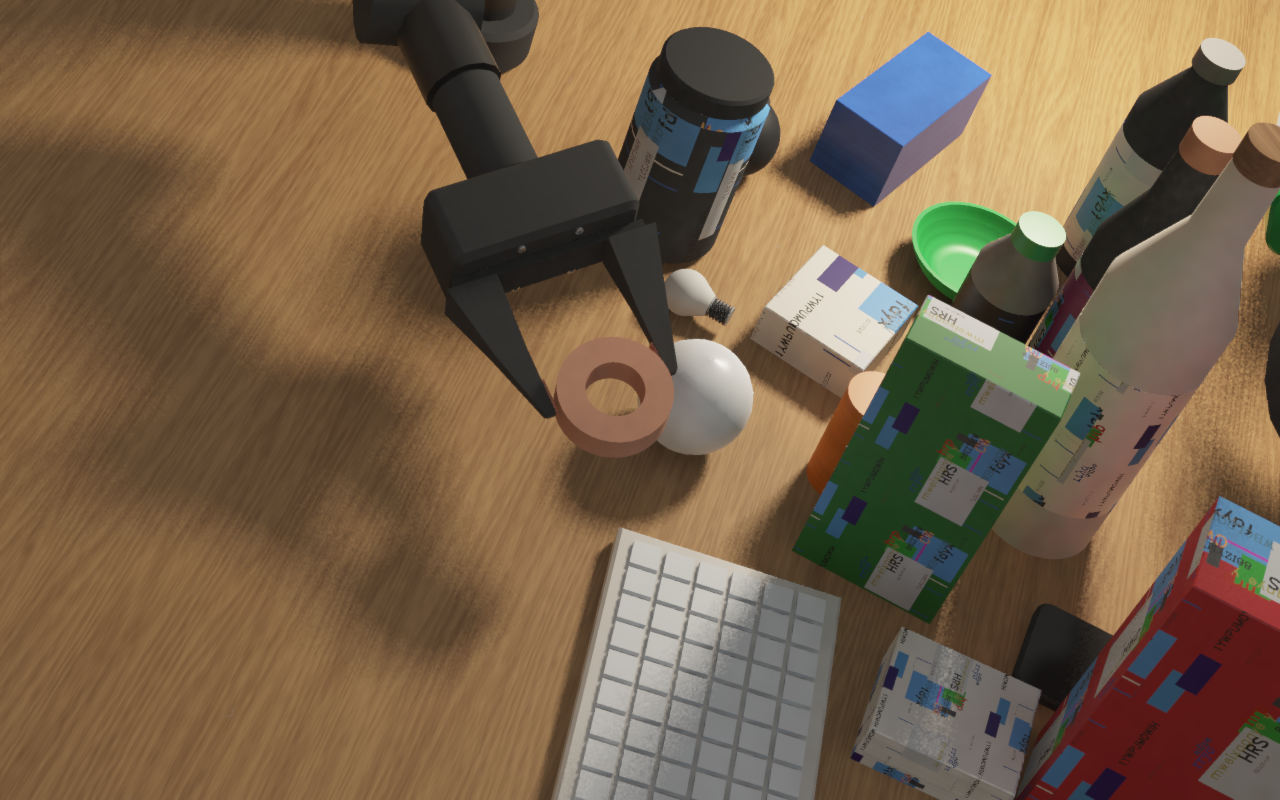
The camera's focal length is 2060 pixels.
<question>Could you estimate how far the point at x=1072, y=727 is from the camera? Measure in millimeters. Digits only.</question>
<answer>1045</answer>
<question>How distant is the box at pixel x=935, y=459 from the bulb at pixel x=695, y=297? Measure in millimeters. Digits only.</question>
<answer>230</answer>
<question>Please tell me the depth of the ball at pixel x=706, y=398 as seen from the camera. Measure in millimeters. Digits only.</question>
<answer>1151</answer>
